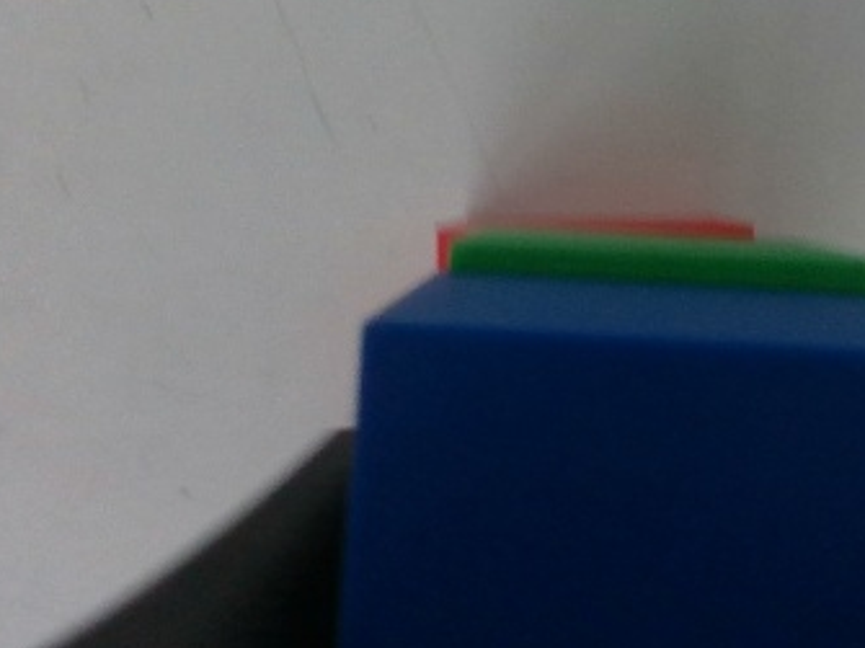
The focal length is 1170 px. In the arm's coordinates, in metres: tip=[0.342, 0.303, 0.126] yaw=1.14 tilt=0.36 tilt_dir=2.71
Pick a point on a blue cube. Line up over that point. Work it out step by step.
Blue cube: at (698, 478)
Going straight down, the gripper lands at: (657, 528)
Error right in the image ~ 0.002 m
Error up in the image ~ 0.010 m
Image right, in the arm's axes = (cos(yaw), sin(yaw)) = (cos(1.14), sin(1.14)) = (0.418, 0.909)
Image up, in the arm's axes = (-sin(yaw), cos(yaw)) = (-0.909, 0.418)
Move = error right * image right + error up * image up = 0.002 * (0.418, 0.909) + 0.010 * (-0.909, 0.418) = (-0.008, 0.006) m
New position = tip + move = (0.342, 0.303) + (-0.008, 0.006) = (0.334, 0.309) m
Length of the move = sqrt((-0.008)**2 + 0.006**2) = 0.010 m
Lined up before the move (within 0.02 m)? 0.010 < 0.02, so yes
